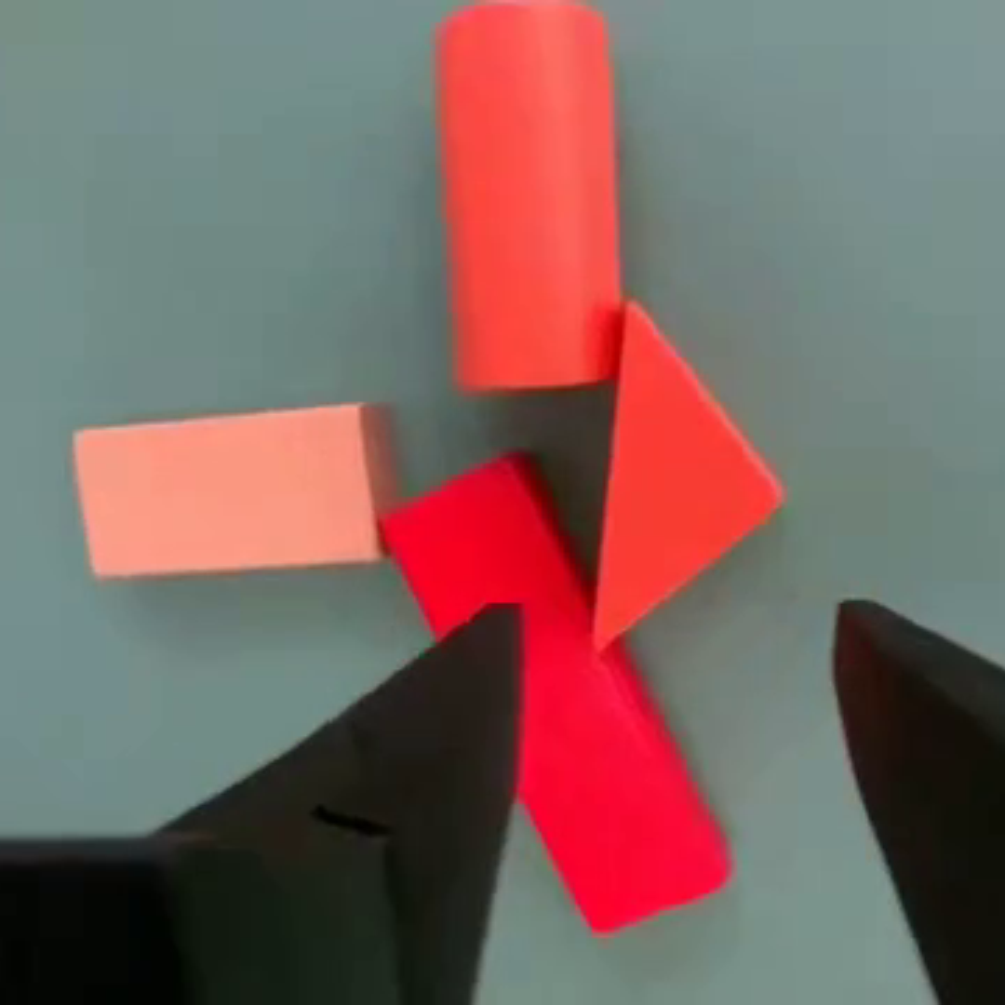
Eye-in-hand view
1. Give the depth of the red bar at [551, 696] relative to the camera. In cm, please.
17.3 cm
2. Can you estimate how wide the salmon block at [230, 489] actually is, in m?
0.031 m
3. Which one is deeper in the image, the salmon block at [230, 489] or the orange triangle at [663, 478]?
the salmon block
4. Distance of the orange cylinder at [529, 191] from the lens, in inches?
6.0 in
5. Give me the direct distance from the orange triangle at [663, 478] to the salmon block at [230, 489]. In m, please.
0.088 m
